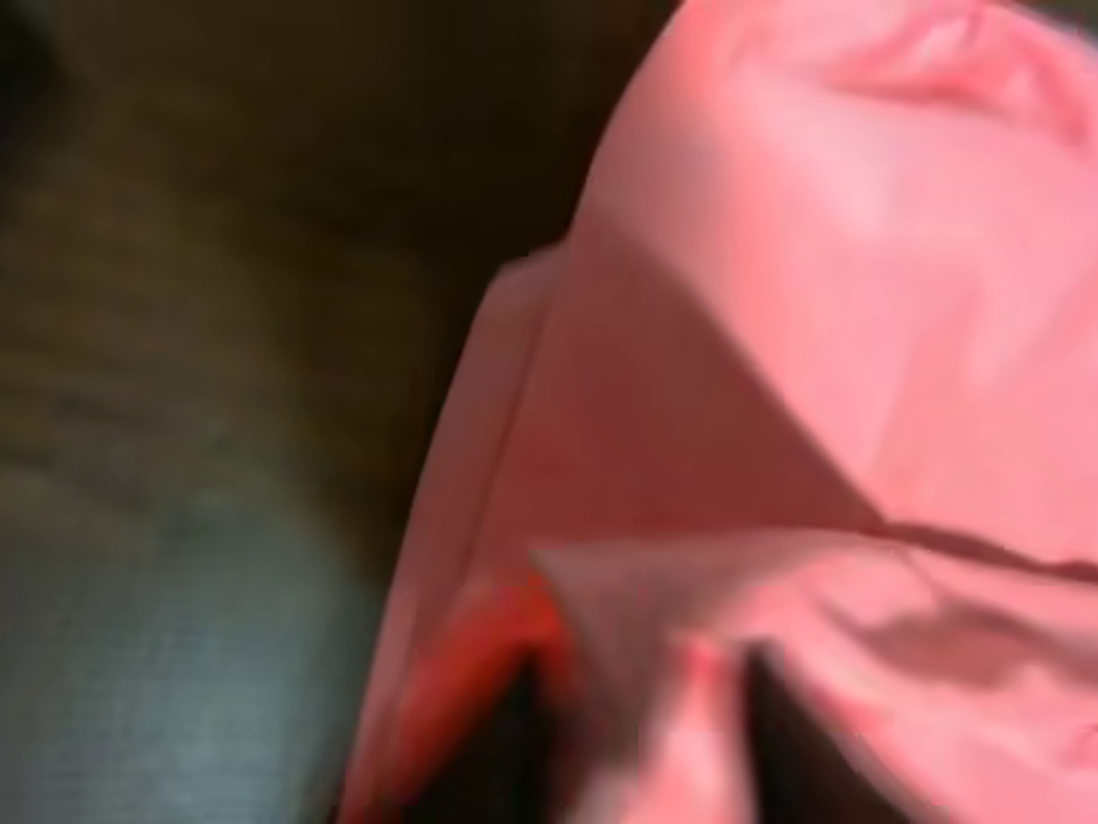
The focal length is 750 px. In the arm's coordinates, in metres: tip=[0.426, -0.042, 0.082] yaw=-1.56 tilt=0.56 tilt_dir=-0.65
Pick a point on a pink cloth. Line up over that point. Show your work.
Pink cloth: pixel (941, 312)
Where the gripper would land: (509, 550)
Offset right in the picture ≈ 0.122 m
Offset up in the picture ≈ 0.061 m
Picture right, in the arm's axes = (cos(yaw), sin(yaw)) = (cos(-1.56), sin(-1.56)) = (0.011, -1.000)
Picture up, in the arm's axes = (-sin(yaw), cos(yaw)) = (1.000, 0.011)
Move = offset right × picture right + offset up × picture up = 0.122 × (0.011, -1.000) + 0.061 × (1.000, 0.011) = (0.062, -0.121) m
New position = tip + move = (0.426, -0.042) + (0.062, -0.121) = (0.488, -0.163) m
Length of the move = √(0.062² + (-0.121)²) = 0.136 m
Already lined up (within 0.02 m)? 0.136 ≥ 0.02, so no
